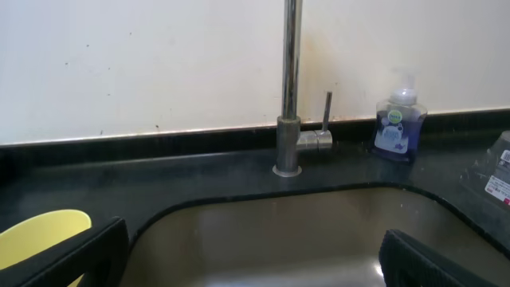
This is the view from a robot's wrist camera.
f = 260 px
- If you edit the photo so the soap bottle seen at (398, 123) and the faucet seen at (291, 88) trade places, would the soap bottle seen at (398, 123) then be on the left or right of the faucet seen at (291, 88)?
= left
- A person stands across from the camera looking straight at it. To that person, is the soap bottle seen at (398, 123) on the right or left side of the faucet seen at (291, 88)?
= left
